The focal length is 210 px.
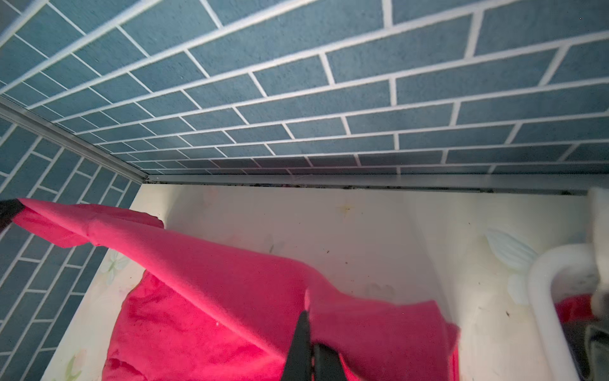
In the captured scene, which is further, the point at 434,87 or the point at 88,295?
the point at 88,295

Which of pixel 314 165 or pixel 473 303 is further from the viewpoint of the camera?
pixel 314 165

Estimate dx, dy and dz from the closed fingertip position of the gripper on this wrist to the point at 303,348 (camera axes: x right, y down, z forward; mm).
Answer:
(-1, -4, -24)

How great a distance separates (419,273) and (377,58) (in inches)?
9.91

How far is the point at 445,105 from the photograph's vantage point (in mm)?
240

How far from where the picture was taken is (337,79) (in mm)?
241

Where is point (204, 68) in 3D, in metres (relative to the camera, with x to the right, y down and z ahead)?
(-0.132, -0.153, 0.268)

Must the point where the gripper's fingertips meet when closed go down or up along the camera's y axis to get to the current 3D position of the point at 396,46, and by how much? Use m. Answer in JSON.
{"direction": "up", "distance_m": 0.182}

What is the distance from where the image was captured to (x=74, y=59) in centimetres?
30.3

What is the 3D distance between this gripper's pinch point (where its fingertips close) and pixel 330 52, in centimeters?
22.6

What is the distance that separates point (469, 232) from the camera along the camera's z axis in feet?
0.944

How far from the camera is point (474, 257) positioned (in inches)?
10.85

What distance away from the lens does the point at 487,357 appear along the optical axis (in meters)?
0.236

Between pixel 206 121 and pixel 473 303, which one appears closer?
pixel 473 303

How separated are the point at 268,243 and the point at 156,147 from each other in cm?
36.0

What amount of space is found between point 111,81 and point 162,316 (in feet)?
1.247

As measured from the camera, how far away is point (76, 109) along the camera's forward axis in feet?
1.405

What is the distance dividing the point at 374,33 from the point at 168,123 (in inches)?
14.97

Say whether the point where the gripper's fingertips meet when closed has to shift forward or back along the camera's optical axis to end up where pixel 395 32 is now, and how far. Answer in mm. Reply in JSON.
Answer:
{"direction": "forward", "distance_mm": 94}

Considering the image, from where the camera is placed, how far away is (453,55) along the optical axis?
0.194 metres

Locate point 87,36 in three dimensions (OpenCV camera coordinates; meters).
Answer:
(-0.272, -0.186, 0.262)

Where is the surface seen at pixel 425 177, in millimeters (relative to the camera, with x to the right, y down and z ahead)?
(193, -32, 354)

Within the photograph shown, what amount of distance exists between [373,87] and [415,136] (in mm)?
96

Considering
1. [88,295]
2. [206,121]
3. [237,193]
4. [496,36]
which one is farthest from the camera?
[88,295]

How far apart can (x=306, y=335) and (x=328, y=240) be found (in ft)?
0.923

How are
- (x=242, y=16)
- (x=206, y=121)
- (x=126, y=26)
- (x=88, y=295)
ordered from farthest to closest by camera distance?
(x=88, y=295) → (x=206, y=121) → (x=126, y=26) → (x=242, y=16)

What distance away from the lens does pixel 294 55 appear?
0.227 meters
